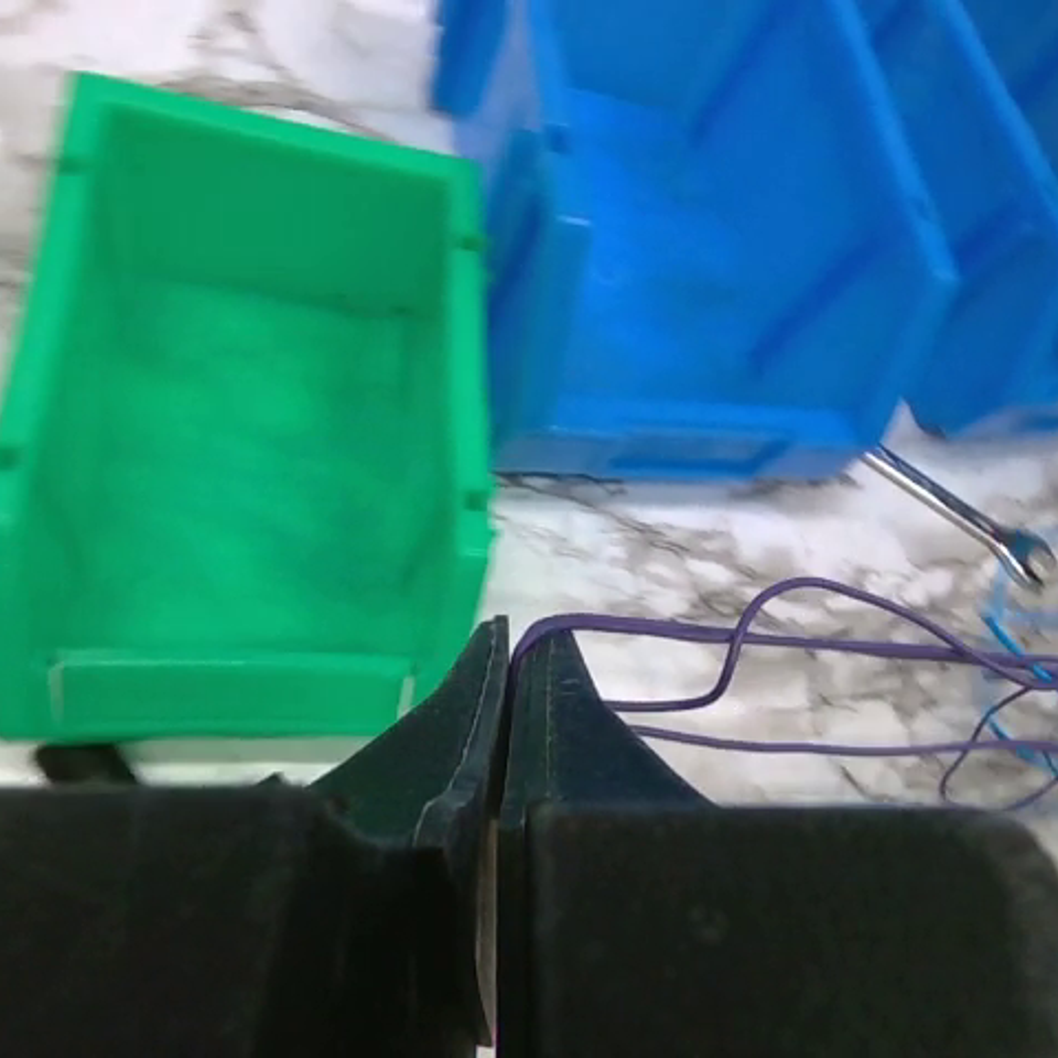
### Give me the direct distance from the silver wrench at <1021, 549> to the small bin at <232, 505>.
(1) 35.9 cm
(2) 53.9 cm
(1)

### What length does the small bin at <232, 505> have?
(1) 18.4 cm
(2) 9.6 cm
(1)

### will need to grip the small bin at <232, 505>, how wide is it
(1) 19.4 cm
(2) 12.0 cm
(2)

